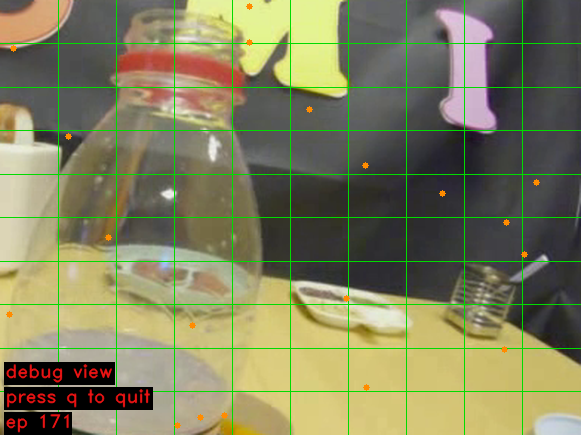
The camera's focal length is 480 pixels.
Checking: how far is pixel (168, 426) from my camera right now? 3.7 inches from the camera.
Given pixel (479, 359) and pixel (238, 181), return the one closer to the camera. The closer one is pixel (238, 181).
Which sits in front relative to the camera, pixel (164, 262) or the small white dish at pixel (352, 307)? Closer: pixel (164, 262)
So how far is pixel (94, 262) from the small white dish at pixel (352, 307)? About 24.7 inches, straight-line.
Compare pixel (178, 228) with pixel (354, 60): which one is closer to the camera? Pixel (178, 228), I think.
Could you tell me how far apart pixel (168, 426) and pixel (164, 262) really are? Just about 1.7 inches.
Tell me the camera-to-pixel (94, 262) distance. Its depth is about 3.6 inches.
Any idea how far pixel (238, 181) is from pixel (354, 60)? I get 34.6 inches.
